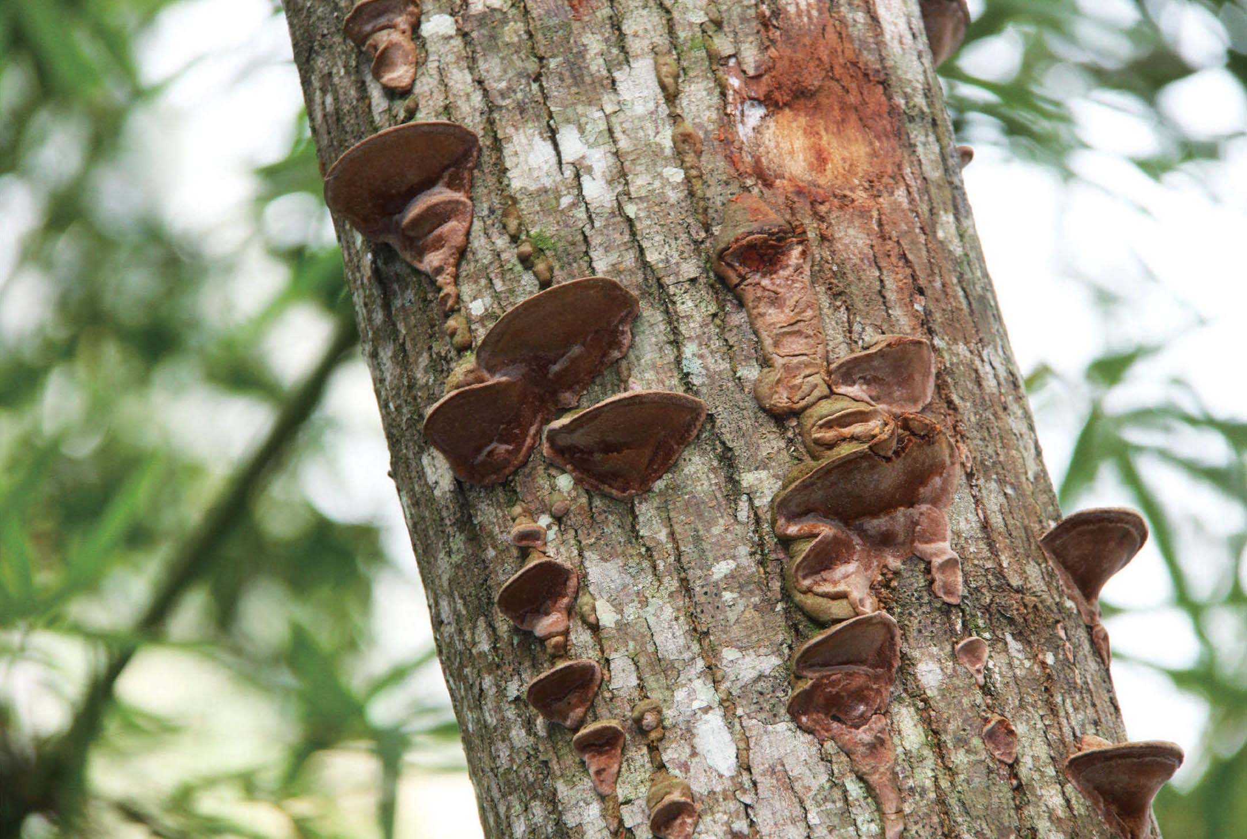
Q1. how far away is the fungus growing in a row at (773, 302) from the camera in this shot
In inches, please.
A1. Roughly 27.0 inches

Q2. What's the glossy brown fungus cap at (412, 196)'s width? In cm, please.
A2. Roughly 6.7 centimetres

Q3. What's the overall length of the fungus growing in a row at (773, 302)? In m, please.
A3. Roughly 0.099 metres

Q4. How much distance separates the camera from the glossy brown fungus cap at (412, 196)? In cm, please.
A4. Roughly 72.3 centimetres

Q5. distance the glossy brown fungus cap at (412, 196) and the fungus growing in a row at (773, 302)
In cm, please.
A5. Roughly 17.6 centimetres

